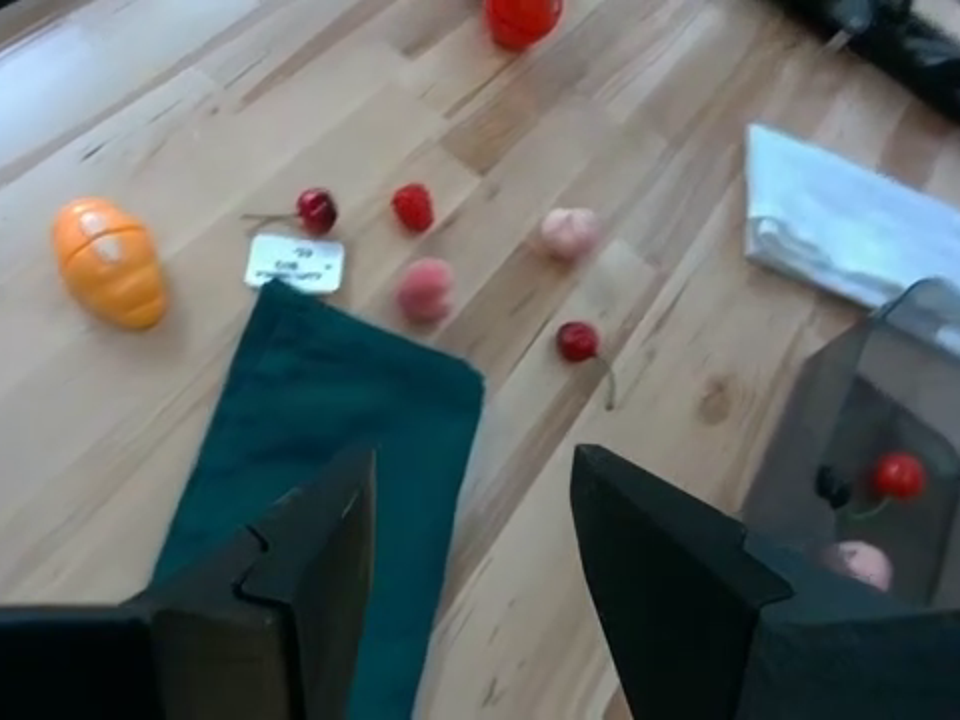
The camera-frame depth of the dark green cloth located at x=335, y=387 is 32.2cm.
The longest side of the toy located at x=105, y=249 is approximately 6.4cm.
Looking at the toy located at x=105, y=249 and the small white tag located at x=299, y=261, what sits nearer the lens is the toy.
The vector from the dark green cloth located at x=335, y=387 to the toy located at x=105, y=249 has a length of 12.4cm.
